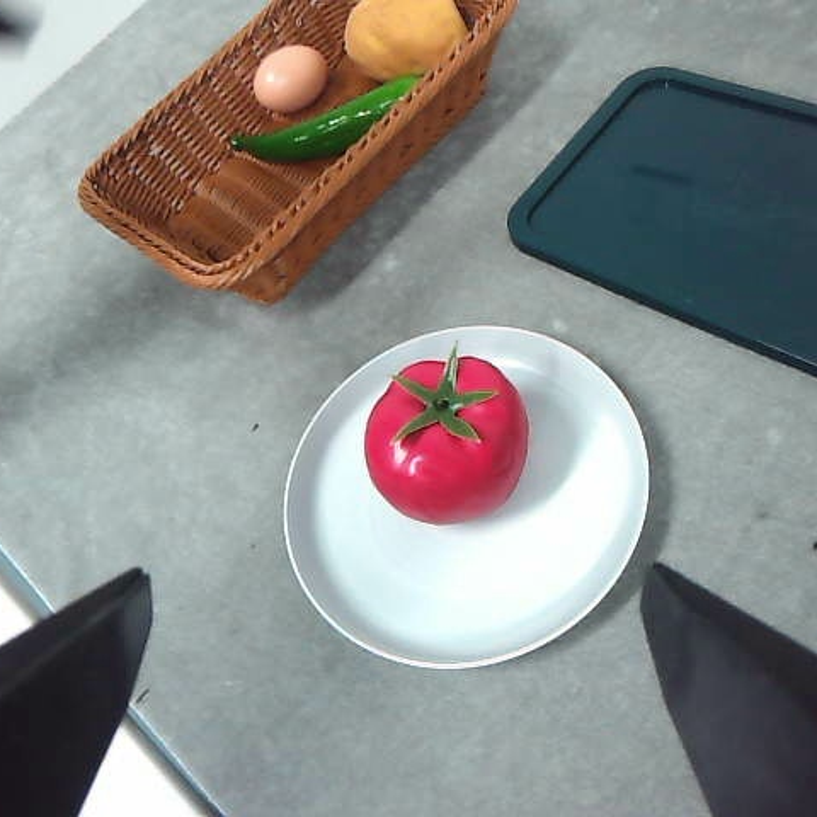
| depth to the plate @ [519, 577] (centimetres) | 36.4 |
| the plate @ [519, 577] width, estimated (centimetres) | 18.4 |
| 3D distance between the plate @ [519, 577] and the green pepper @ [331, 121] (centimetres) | 33.8 |
